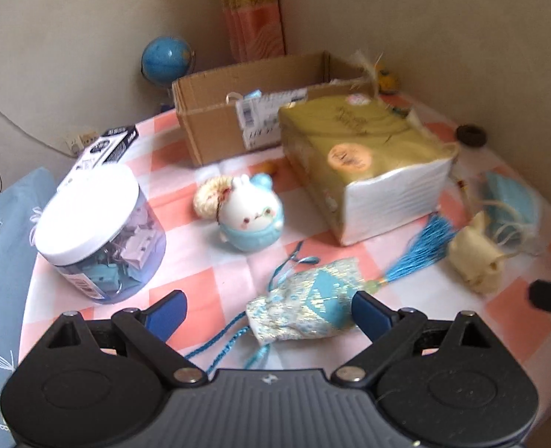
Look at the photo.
Q1. Which one's nearer, the surface at x=446, y=106 or the surface at x=171, y=197?
A1. the surface at x=171, y=197

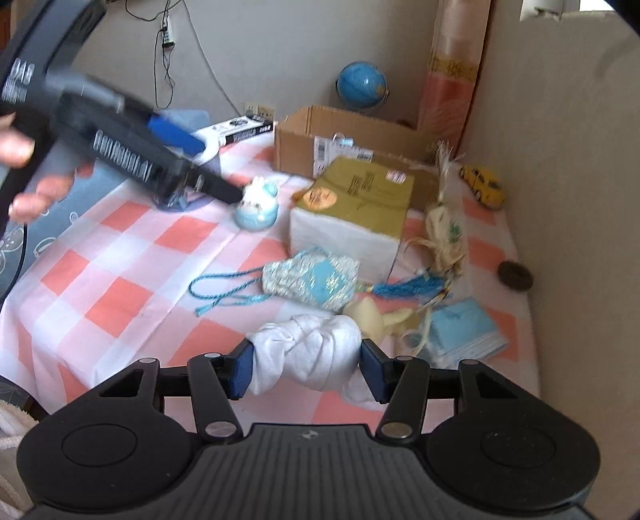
Q2. Which one's nearer, the surface at x=105, y=144 or the surface at x=435, y=97?
A2. the surface at x=105, y=144

